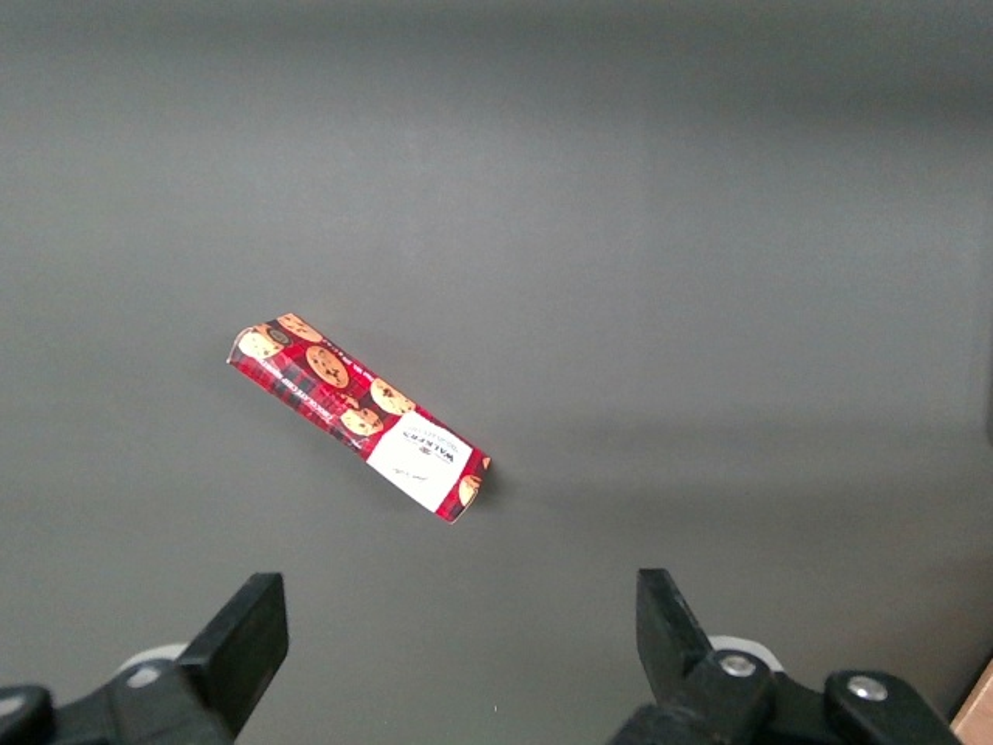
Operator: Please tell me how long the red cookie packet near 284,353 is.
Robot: That's around 0.231 m.
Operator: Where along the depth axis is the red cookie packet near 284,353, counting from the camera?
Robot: Roughly 0.490 m.
